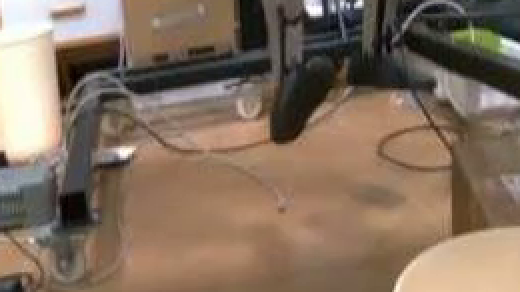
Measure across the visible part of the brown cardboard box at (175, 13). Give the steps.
True span ≈ 35.5 cm
Edge pixels: (124, 21), (234, 4)
Span in pixels = √((234 − 124)² + (21 − 4)²) = 111 px
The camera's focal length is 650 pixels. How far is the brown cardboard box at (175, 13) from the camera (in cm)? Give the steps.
Depth = focal length × true span ÷ span in pixels = 650 × 35.5 ÷ 111 = 207.9 cm
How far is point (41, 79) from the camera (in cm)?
181.3
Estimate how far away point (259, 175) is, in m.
1.56
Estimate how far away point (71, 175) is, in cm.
123.1
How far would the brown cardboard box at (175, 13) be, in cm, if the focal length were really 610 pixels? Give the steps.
Depth = focal length × true span ÷ span in pixels = 610 × 35.5 ÷ 111 = 195.1 cm
